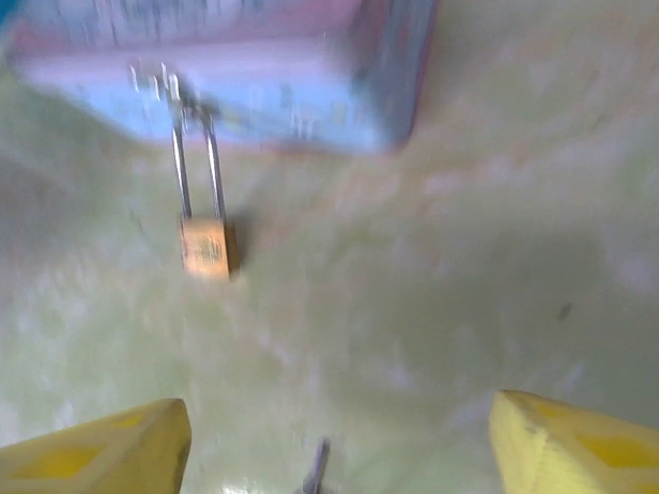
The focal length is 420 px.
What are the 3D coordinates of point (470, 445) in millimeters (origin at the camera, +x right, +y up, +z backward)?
(49, -70, -144)

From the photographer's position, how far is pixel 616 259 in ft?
0.464

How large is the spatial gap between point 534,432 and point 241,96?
0.466 feet

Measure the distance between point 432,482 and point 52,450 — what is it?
12.3 cm

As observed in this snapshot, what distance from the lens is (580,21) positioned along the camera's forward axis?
0.166 m

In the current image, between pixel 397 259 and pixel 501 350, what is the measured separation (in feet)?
0.171

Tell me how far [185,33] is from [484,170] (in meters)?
0.122

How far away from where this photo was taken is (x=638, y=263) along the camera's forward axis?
0.139 m

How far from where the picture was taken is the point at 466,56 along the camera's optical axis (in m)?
0.182

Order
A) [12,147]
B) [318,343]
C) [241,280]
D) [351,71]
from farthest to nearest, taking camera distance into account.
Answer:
[12,147] → [241,280] → [318,343] → [351,71]

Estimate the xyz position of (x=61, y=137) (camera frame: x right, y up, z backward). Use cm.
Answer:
(-18.4, 7.5, -28.4)

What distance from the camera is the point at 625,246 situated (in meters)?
0.141

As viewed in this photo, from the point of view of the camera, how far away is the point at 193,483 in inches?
7.16

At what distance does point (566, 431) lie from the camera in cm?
7.0

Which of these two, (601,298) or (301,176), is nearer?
(601,298)

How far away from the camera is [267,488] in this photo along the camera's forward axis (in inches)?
6.63

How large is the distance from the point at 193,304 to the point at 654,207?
7.68 inches

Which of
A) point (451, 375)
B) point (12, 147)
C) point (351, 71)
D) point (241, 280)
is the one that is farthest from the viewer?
point (12, 147)

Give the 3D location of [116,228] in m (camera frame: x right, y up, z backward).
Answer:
(-0.124, 0.011, -0.241)

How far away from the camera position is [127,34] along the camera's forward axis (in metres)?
0.157

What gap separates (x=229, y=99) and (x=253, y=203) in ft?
0.185

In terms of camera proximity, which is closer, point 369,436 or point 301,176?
point 369,436

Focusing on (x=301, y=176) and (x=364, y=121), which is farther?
(x=301, y=176)
